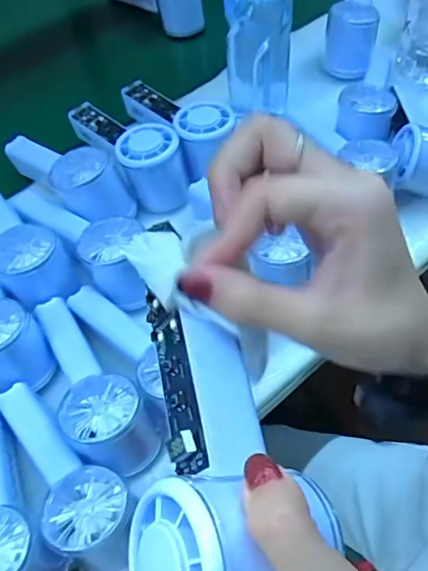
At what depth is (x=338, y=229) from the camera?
193 mm

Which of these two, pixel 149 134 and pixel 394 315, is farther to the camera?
pixel 149 134

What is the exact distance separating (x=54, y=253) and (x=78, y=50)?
49.6 cm

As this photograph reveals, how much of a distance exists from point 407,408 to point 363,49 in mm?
463

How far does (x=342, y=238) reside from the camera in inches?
7.64

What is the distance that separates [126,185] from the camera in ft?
1.634

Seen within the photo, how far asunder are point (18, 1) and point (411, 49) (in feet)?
2.113

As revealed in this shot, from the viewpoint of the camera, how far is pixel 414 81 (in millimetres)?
599

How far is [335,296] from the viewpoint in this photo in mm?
199

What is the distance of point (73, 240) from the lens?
1.477 ft

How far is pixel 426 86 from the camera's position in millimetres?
599

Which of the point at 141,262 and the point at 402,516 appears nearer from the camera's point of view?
the point at 141,262

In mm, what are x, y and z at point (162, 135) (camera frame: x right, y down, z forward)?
(-42, -127, 486)

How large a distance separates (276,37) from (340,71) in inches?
4.83

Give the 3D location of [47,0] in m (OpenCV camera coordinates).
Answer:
(-0.259, -0.446, 0.943)

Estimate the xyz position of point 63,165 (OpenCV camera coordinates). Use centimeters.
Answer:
(-12.8, -9.9, 48.7)

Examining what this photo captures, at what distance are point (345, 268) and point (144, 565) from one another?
0.133 metres

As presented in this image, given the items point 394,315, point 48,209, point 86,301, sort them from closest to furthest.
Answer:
1. point 394,315
2. point 86,301
3. point 48,209

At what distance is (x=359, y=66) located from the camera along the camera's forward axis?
59.7cm

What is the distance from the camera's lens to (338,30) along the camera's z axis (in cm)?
59.1

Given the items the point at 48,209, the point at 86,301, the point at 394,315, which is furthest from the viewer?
the point at 48,209

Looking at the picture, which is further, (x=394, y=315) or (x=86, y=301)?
(x=86, y=301)

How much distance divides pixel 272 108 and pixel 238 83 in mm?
47
